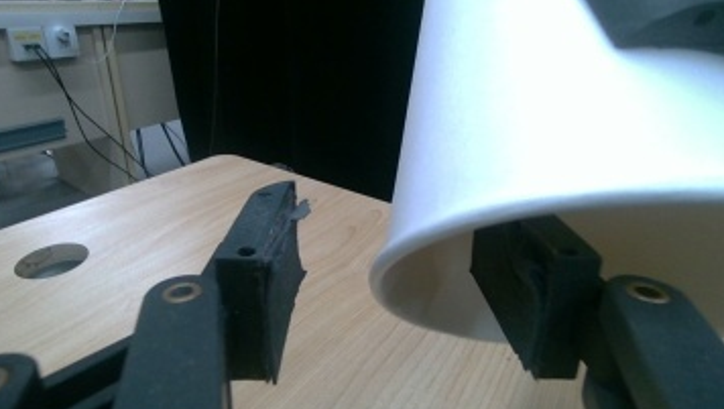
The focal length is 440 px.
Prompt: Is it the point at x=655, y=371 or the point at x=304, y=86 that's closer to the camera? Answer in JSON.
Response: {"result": "point at x=655, y=371"}

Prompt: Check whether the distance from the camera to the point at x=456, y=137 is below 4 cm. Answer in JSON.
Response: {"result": false}

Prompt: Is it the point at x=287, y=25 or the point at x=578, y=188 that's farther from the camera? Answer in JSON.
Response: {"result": "point at x=287, y=25"}

